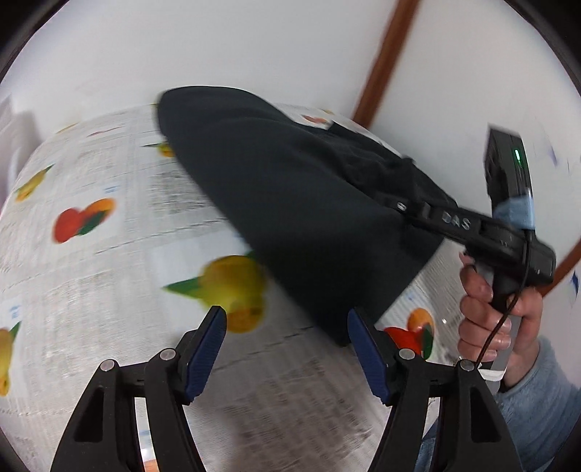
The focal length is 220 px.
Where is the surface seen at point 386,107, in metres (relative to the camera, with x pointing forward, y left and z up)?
(0.644, -0.354, 0.523)

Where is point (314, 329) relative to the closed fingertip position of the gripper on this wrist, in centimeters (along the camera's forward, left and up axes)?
(2.2, -1.8, -2.1)

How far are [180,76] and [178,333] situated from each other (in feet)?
1.737

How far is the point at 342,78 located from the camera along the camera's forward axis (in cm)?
55.3

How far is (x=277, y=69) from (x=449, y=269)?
1.956 ft

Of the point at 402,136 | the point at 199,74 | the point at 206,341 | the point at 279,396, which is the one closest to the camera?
the point at 206,341

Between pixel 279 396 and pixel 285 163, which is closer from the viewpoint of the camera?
pixel 279 396

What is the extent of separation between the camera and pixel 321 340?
0.486 feet

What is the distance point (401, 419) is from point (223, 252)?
0.161 meters

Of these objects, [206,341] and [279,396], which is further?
[279,396]

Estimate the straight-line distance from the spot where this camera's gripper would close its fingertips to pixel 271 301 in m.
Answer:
0.030

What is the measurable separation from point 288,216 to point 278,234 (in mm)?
15

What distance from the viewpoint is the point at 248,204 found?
166 millimetres

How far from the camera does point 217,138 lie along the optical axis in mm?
177

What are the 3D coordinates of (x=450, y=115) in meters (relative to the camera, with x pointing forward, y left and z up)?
(0.466, -0.497, 0.419)

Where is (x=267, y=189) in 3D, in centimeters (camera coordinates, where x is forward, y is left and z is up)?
(16.5, 1.7, 4.6)

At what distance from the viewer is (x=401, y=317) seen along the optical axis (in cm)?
17.7

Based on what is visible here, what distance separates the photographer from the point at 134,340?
11.1cm

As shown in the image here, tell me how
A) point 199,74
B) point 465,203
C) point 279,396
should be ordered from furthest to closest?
point 465,203 → point 199,74 → point 279,396

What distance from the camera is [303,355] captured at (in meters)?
0.138

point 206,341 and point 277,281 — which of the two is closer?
point 206,341

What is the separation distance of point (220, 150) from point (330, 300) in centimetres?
15.1

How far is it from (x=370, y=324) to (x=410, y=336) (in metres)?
0.111

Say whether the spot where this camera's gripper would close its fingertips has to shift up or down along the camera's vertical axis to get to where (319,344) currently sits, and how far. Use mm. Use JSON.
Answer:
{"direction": "down", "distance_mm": 30}

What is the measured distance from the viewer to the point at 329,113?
23.01 inches

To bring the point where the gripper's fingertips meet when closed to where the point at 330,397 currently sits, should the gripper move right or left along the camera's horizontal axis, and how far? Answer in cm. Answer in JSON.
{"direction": "right", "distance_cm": 2.7}

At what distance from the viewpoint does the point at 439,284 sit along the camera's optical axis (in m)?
0.219
